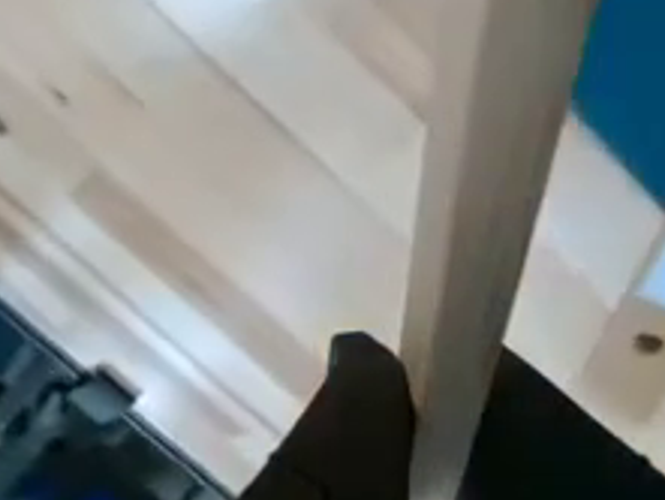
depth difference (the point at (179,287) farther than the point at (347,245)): 82 mm
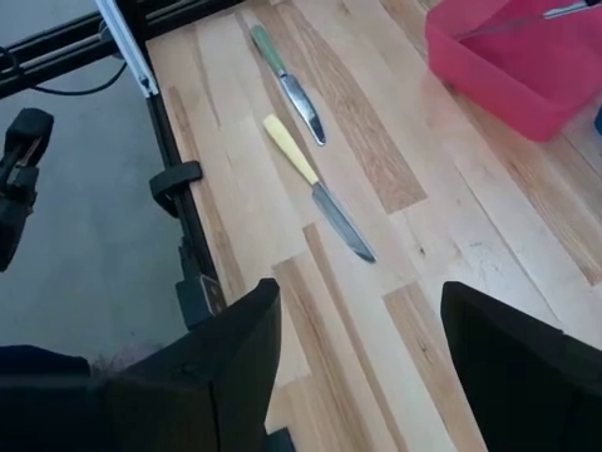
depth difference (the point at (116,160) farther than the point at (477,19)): 1243 mm
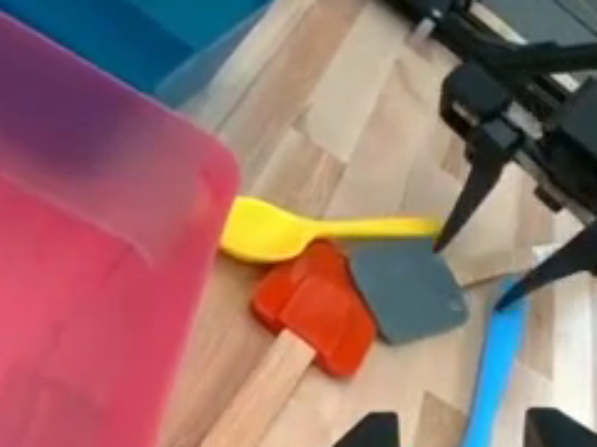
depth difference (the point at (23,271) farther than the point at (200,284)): 49 mm
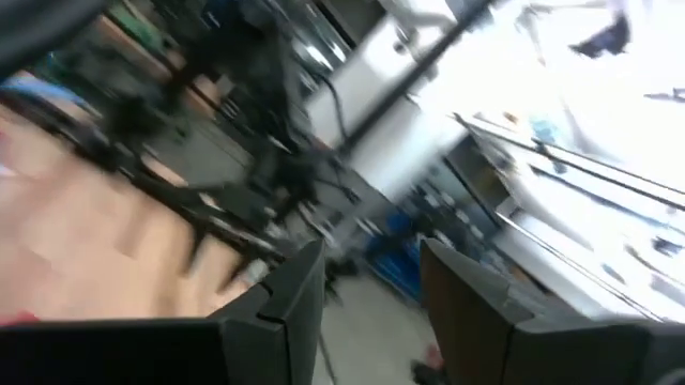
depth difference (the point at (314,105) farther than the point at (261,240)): 4430 mm
